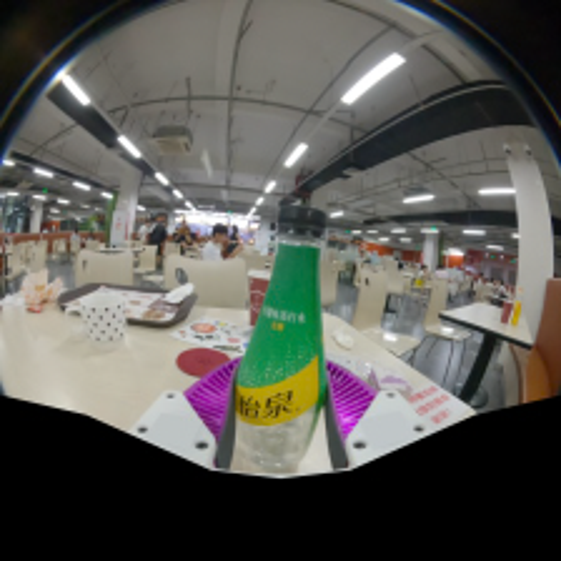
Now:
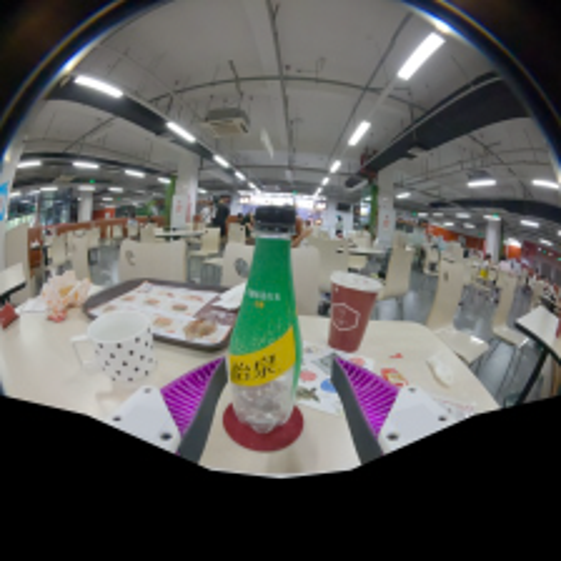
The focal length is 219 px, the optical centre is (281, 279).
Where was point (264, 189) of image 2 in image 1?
[199, 208]
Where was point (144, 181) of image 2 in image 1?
[88, 195]
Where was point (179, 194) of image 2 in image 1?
[119, 210]
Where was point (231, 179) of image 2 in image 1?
[169, 196]
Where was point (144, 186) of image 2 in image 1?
[87, 200]
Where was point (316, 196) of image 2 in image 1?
[250, 216]
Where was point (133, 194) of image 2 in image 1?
[78, 207]
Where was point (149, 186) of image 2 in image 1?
[92, 200]
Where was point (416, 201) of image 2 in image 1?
[350, 219]
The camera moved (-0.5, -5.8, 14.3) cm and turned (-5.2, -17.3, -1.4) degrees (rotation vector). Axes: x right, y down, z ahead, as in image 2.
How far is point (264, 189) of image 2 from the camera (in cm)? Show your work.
Match in image 1: (199, 208)
Lens distortion: too large to triangulate
Depth ≈ 739.9 cm
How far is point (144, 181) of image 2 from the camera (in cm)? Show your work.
Match in image 1: (88, 195)
Lens distortion: too large to triangulate
Depth ≈ 614.4 cm
